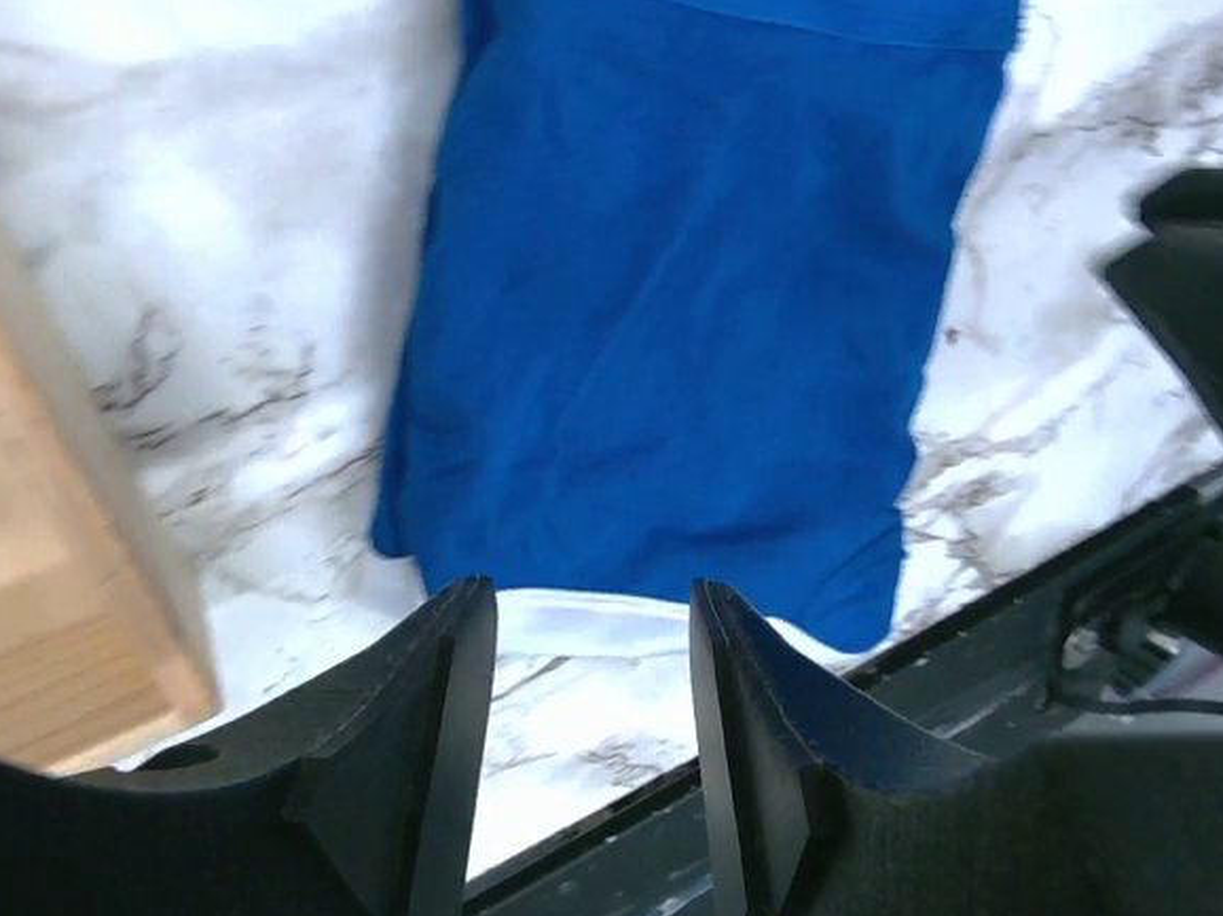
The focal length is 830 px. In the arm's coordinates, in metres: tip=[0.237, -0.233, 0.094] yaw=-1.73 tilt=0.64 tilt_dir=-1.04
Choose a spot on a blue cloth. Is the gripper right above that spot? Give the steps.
Blue cloth: at (703, 176)
Where the gripper would land: (462, 458)
Error right in the image: about 0.068 m
Error up in the image: about 0.061 m
Image right, in the arm's axes = (cos(yaw), sin(yaw)) = (cos(-1.73), sin(-1.73)) = (-0.159, -0.987)
Image up, in the arm's axes = (-sin(yaw), cos(yaw)) = (0.987, -0.159)
Move = error right * image right + error up * image up = 0.068 * (-0.159, -0.987) + 0.061 * (0.987, -0.159) = (0.049, -0.077) m
Target = tip + move = (0.237, -0.233) + (0.049, -0.077) = (0.286, -0.310) m
Distance to move = sqrt(0.049^2 + (-0.077)^2) = 0.091 m
Lined up (within 0.02 m)? 0.091 >= 0.02, so no
